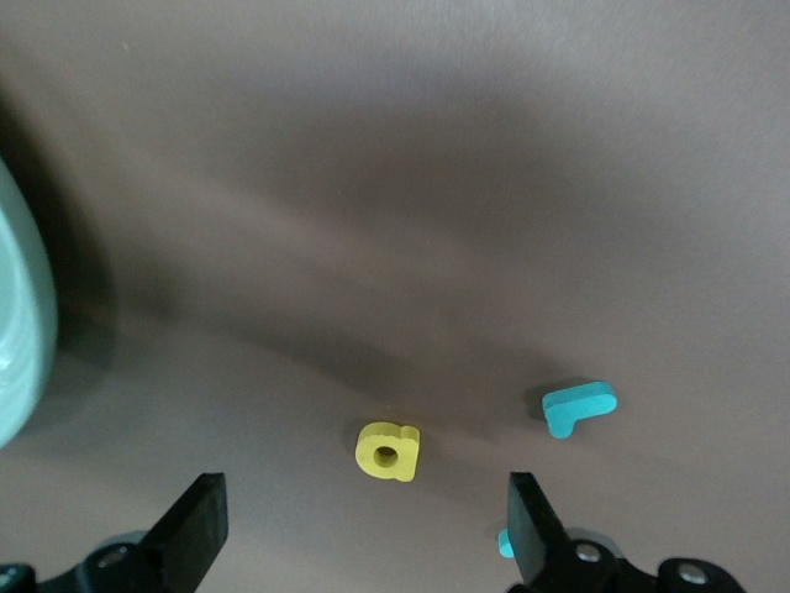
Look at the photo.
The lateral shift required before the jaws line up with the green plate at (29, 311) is 105 mm left.
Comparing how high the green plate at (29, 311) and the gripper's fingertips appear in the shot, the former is higher.
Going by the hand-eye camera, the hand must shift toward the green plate up.
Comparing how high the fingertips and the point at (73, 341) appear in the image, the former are lower.
